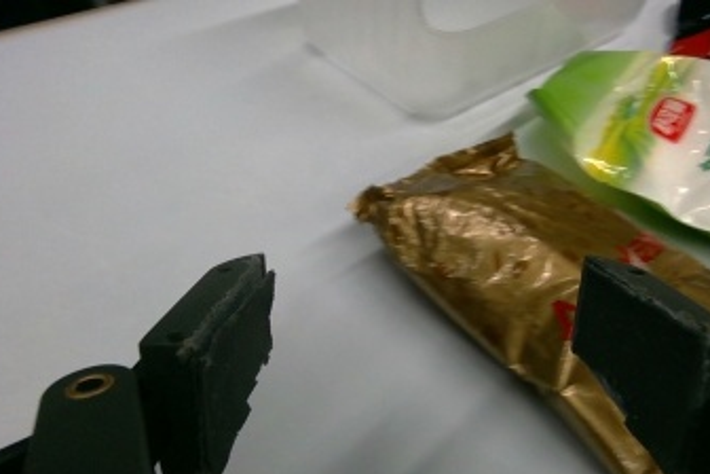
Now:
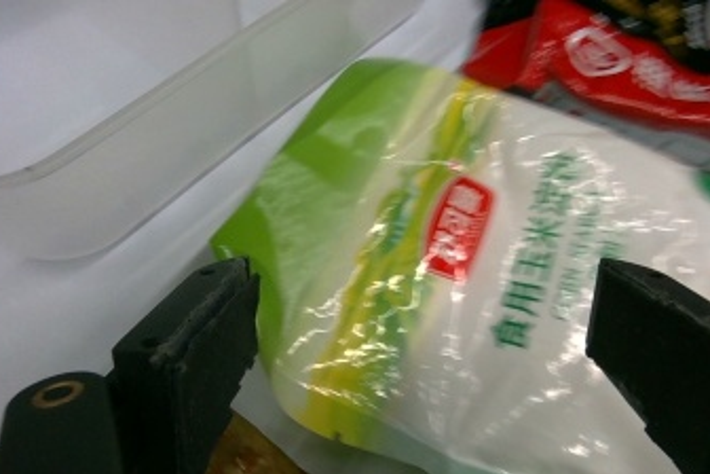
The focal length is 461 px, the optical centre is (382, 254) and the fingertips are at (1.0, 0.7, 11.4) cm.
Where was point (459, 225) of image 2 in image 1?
[671, 117]
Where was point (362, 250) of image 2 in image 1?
[609, 116]
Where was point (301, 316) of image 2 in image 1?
[577, 135]
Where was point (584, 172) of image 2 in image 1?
out of view
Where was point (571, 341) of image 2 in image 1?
out of view
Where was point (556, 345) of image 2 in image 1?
out of view
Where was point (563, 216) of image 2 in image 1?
out of view
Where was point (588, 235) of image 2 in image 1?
out of view
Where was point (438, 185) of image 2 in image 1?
[655, 98]
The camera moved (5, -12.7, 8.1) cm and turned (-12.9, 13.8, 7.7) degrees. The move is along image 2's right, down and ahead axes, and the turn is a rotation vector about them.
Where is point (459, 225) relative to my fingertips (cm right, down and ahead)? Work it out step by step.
Match in image 1: (671, 117)
Lens distortion: small
With the camera's turn undone = (671, 117) rotated by (12.9, -13.8, -7.7) degrees = (528, -14)
Parallax in y = -14 - 225 = -239 px
Pixels from centre = -14 - 254 = -268 px
Depth = (focal length * move down - pixels from centre * move ahead) / parallax = (461 * (-12.7) - (-268) * 8.1) / (-239) = (-5854.7 - (-2170.8)) / (-239) = -3683.9 / (-239) = 15.4 cm
Right of the camera = (x - centre x) * depth / focal length = (459 - 382) * 15.4 / 461 = 2.6 cm
Down from the camera = (y - centre y) * depth / focal length = (225 - 254) * 15.4 / 461 = -1.0 cm
Offset = (right, down, depth) - fingertips = (2.6, -1.0, 15.4) - (1.0, 0.7, 11.4) = (1.6, -1.7, 4.0) cm
Between the fingers? no
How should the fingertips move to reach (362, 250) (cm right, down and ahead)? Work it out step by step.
Match in image 1: (609, 116)
Lens distortion: small
With the camera's turn undone = (609, 116) rotated by (12.9, -13.8, -7.7) degrees = (472, -14)
Parallax in y = -14 - 250 = -264 px
Pixels from centre = -14 - 254 = -268 px
Depth = (focal length * move down - pixels from centre * move ahead) / parallax = (461 * (-12.7) - (-268) * 8.1) / (-264) = (-5854.7 - (-2170.8)) / (-264) = -3683.9 / (-264) = 14.0 cm
Right of the camera = (x - centre x) * depth / focal length = (362 - 382) * 14.0 / 461 = -0.6 cm
Down from the camera = (y - centre y) * depth / focal length = (250 - 254) * 14.0 / 461 = -0.1 cm
Offset = (right, down, depth) - fingertips = (-0.6, -0.1, 14.0) - (1.0, 0.7, 11.4) = (-1.6, -0.8, 2.6) cm
Between the fingers? no
